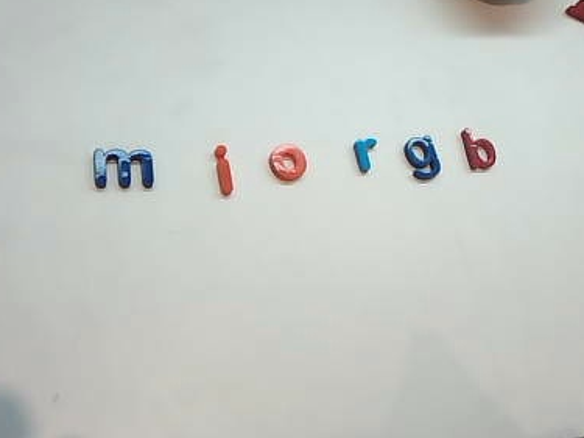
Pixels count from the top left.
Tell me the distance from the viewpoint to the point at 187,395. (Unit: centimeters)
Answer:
41.4 centimeters
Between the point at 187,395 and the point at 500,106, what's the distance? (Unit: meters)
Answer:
0.325 meters
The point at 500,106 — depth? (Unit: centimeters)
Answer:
55.0 centimeters
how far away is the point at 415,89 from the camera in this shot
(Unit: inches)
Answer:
21.0 inches
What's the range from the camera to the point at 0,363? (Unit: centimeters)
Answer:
39.5 centimeters
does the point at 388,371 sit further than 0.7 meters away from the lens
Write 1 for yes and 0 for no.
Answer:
0
